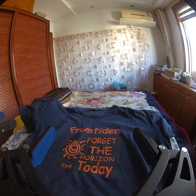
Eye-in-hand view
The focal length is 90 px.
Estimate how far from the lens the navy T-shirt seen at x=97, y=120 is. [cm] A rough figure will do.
38
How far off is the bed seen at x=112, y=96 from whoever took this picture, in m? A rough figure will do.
1.35
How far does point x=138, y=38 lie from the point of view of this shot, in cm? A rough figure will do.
165
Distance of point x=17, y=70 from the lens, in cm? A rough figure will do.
66
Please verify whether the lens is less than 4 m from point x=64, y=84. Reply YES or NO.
YES
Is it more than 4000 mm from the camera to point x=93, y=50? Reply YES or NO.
NO
